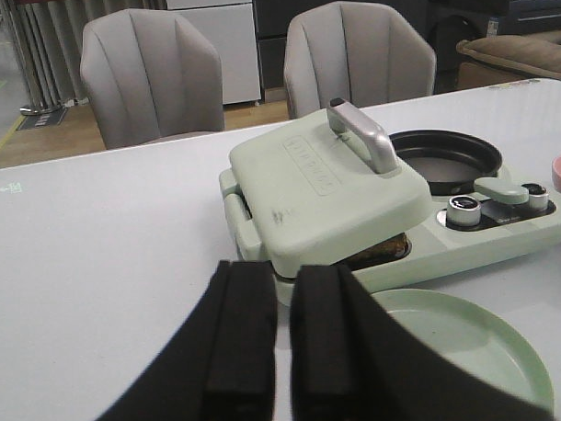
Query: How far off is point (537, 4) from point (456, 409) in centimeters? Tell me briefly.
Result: In the real scene, point (456, 409) and point (537, 4) are separated by 246.2 centimeters, point to point.
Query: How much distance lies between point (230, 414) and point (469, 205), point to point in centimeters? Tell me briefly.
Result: The vector from point (230, 414) to point (469, 205) has a length of 44.8 centimeters.
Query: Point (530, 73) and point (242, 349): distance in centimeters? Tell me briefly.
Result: The direct distance between point (530, 73) and point (242, 349) works out to 187.5 centimeters.
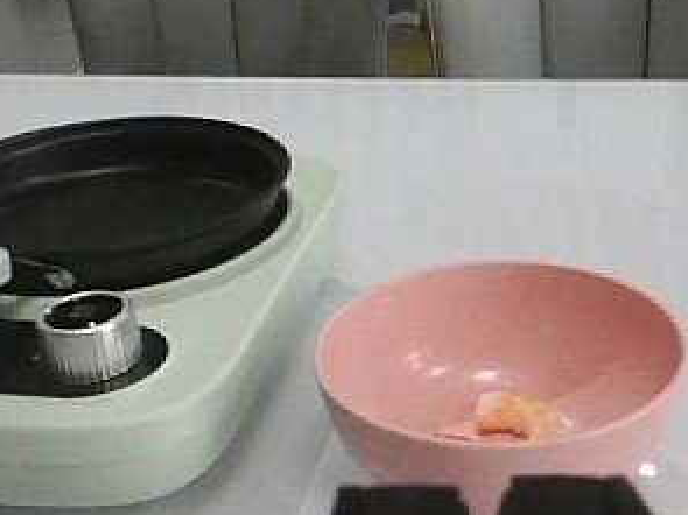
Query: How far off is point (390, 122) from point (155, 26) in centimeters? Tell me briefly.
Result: In the real scene, point (155, 26) and point (390, 122) are separated by 105.5 centimeters, point to point.
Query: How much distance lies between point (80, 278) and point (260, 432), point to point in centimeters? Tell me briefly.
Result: The vector from point (80, 278) to point (260, 432) has a length of 9.2 centimeters.
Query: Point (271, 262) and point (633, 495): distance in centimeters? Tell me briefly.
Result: The direct distance between point (271, 262) and point (633, 495) works out to 37.5 centimeters.
